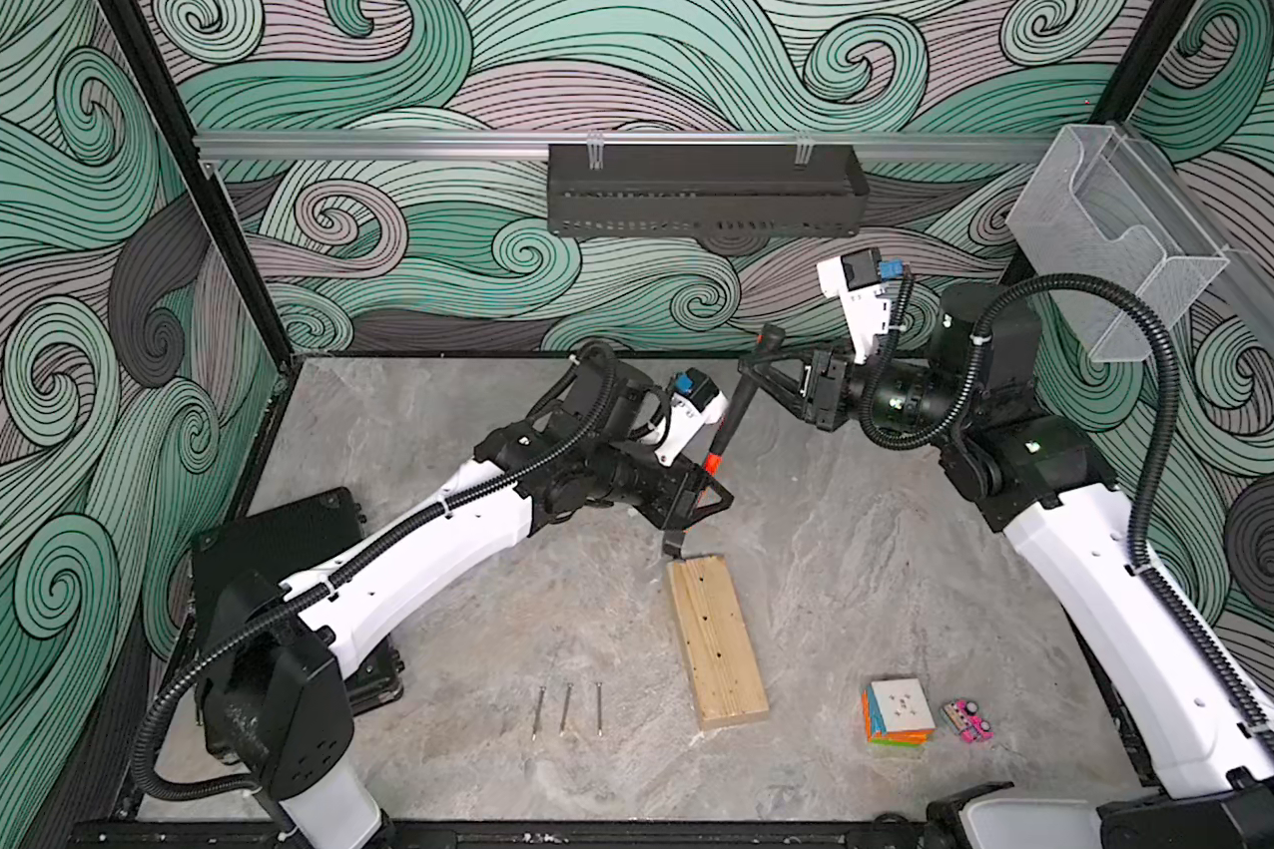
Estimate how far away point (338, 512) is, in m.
0.967
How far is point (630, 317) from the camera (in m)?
1.219
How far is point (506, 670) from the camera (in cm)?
88.9
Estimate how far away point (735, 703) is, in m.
0.825
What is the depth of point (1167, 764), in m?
0.427
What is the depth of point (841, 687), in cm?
87.7
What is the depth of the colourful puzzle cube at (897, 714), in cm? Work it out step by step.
Physical span ≈ 7.9 cm
Opposite edges: (897, 677), (897, 751)
Span in the image = 751 − 677 = 74 px
Focal length ≈ 730 px
Depth = focal length × physical span ÷ span in the image = 730 × 7.9 ÷ 74 = 77.9 cm
